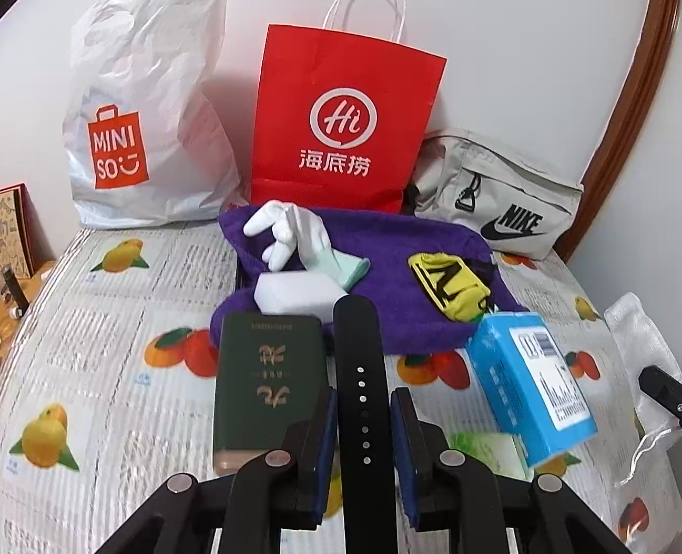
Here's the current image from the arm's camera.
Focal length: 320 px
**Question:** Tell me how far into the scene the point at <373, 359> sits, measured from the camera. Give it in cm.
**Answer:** Estimated at 13.0 cm.

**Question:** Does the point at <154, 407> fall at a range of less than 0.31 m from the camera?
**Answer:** yes

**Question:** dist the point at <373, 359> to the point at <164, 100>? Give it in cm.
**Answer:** They're about 33.6 cm apart.

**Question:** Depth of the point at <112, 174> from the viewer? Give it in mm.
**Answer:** Maybe 304 mm.

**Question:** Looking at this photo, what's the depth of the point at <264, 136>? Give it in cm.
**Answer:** That's 39.8 cm.

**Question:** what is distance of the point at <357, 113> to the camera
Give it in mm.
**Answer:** Looks like 382 mm.

